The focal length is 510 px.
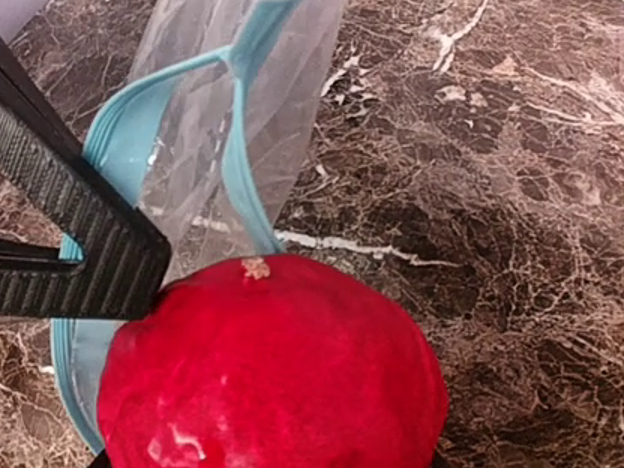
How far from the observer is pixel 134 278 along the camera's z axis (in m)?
0.086

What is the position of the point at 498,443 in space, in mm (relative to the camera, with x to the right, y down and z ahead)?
(74, 82, 183)

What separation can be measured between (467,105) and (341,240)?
0.098 metres

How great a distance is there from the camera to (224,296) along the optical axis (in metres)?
0.083

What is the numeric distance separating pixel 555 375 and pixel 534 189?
8.6 cm

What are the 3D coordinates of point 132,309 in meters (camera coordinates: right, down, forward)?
(-0.032, 0.014, 0.087)

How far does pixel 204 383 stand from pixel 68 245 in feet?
0.122

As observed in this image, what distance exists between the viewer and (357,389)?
7.7cm

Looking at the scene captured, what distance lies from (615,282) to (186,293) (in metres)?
0.187

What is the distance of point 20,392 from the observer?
0.261 meters

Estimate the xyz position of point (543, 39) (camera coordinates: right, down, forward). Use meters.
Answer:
(0.135, -0.109, 0.261)

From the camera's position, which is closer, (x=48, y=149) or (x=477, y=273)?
(x=48, y=149)

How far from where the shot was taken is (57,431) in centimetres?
24.2

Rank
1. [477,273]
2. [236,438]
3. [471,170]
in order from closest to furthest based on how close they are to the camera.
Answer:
[236,438] → [477,273] → [471,170]

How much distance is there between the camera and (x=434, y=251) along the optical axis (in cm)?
22.8

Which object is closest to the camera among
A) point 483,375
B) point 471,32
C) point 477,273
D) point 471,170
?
point 483,375

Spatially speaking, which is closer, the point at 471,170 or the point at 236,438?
the point at 236,438

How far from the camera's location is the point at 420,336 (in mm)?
93

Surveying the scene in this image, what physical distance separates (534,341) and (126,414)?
172 millimetres

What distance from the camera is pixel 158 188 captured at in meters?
0.095

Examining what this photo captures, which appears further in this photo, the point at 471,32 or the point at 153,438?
the point at 471,32

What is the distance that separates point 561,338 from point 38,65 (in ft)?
1.582

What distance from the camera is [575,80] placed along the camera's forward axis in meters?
0.243
